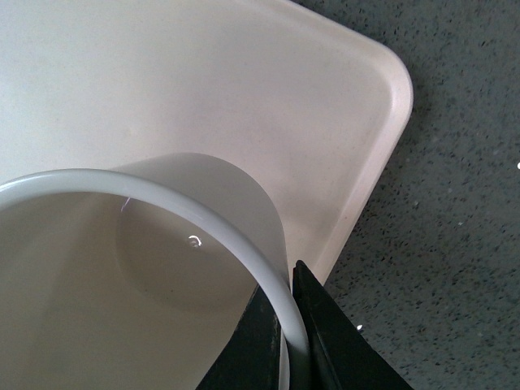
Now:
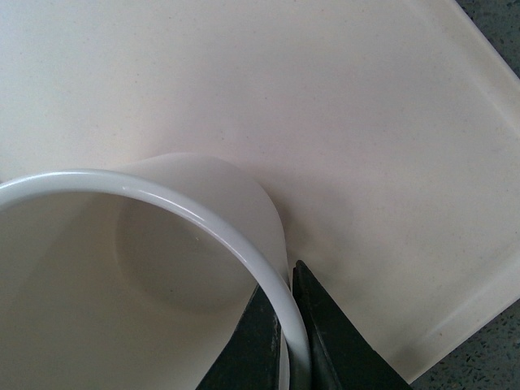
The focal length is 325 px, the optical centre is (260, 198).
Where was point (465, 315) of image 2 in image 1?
[359, 196]
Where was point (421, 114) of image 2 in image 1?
[263, 61]
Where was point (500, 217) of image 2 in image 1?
[356, 112]
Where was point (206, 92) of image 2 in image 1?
[108, 106]
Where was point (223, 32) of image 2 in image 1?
[104, 60]
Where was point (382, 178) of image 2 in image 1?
[255, 118]
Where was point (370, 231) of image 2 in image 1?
[263, 160]
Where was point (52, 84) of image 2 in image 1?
[3, 142]
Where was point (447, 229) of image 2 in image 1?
[320, 137]
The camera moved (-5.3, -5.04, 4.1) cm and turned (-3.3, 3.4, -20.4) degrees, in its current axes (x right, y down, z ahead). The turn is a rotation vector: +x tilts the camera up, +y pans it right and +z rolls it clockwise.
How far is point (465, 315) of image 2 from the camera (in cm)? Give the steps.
In image 1: (359, 196)
Lens distortion: small
Without the rotation = (359, 196) rotated by (3.3, -3.4, 20.4) degrees = (336, 209)
Disparity in x = 336 - 465 = -129 px
Pixels from centre = 336 - 260 = 76 px
Depth = (focal length * move right - pixels from centre * move ahead) / disparity = (325 * (-5.3) - 76 * 4.1) / (-129) = (-1722.5 - 311.6) / (-129) = -2034.1 / (-129) = 15.8 cm
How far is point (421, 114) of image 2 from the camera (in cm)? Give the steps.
In image 1: (263, 61)
Lens distortion: small
Without the rotation = (263, 61) rotated by (3.3, -3.4, 20.4) degrees = (296, 46)
Disparity in x = 296 - 421 = -125 px
Pixels from centre = 296 - 260 = 36 px
Depth = (focal length * move right - pixels from centre * move ahead) / disparity = (325 * (-5.3) - 36 * 4.1) / (-125) = (-1722.5 - 147.6) / (-125) = -1870.1 / (-125) = 15.0 cm
